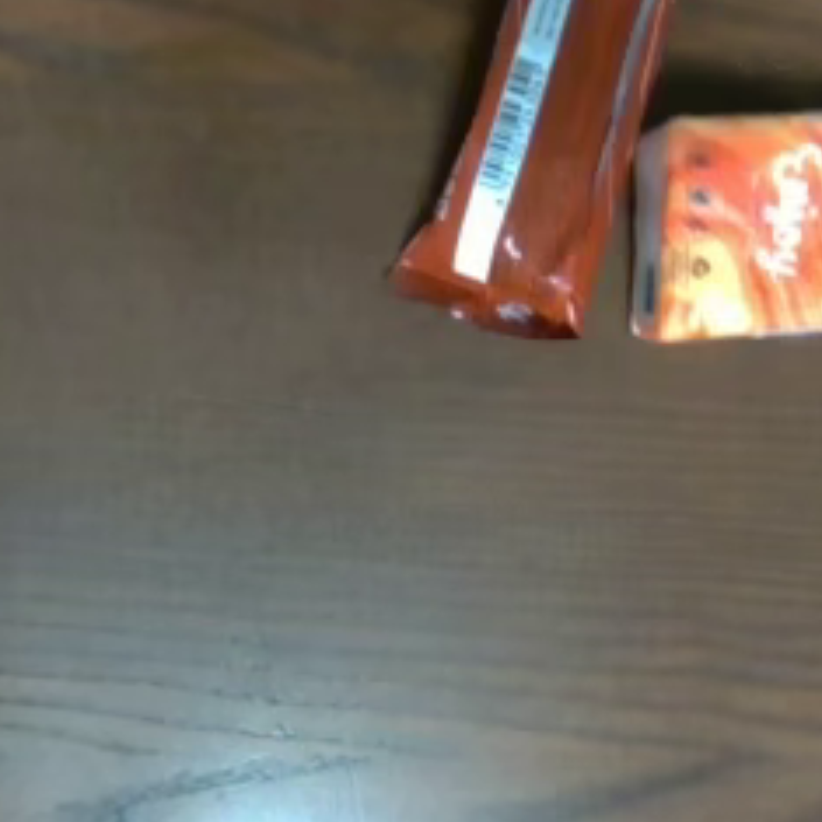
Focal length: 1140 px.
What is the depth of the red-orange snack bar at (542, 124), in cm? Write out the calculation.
Physical size ~ 3.8 cm
Opposite edges: (480, 104), (630, 153)
Apparent size = sqrt((630 - 480)**2 + (153 - 104)**2) = 158 px
Distance from the camera = focal length * physical size / apparent size = 1140 * 3.8 / 158 = 27.4 cm
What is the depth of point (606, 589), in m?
0.322
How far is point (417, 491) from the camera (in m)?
0.314
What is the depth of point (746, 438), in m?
0.319
